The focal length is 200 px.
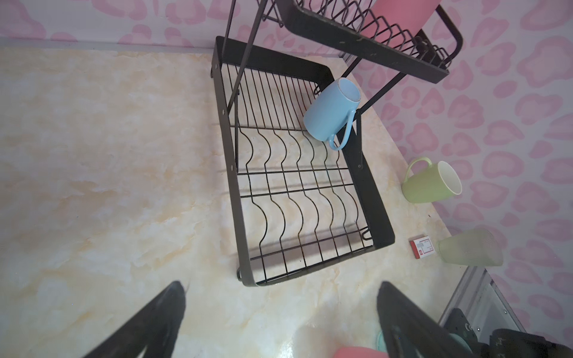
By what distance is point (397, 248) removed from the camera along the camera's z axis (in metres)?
0.46

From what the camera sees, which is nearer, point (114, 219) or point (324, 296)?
point (114, 219)

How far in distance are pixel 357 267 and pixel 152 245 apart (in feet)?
1.17

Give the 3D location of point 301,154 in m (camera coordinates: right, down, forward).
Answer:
(0.045, -0.047, 0.417)

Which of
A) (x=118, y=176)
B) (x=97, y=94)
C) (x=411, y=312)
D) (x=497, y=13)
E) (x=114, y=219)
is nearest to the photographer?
(x=411, y=312)

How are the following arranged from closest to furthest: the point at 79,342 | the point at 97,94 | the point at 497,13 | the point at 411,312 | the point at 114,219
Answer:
1. the point at 411,312
2. the point at 79,342
3. the point at 114,219
4. the point at 97,94
5. the point at 497,13

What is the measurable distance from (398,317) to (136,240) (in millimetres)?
300

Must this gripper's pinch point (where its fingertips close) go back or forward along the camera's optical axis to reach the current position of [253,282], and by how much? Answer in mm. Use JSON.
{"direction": "forward", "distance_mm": 143}

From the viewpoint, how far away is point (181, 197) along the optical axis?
1.005 ft

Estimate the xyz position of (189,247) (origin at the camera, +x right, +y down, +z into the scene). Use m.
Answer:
(-0.128, 0.092, 0.286)

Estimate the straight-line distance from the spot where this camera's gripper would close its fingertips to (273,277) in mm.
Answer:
218

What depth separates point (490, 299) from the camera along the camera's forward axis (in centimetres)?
53.2

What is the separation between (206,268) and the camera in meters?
0.28

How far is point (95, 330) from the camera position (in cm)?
21.8

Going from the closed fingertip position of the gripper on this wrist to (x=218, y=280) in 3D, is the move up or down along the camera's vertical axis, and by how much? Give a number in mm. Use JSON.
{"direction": "down", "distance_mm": 86}

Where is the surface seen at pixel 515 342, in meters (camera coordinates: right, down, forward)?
(0.378, 0.245, 0.320)

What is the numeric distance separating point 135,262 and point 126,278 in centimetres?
1.7

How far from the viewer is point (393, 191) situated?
0.54 meters

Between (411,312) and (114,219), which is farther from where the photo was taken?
(114,219)

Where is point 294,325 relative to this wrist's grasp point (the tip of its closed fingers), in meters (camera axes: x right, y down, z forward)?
(0.023, 0.159, 0.211)

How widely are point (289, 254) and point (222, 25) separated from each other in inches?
18.53

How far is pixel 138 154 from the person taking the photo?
0.995 ft

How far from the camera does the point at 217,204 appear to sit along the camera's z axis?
325 mm

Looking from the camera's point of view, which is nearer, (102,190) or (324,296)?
(102,190)

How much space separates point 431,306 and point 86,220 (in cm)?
64.1

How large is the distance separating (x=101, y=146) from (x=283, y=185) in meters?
0.28

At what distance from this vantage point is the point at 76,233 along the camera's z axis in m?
0.24
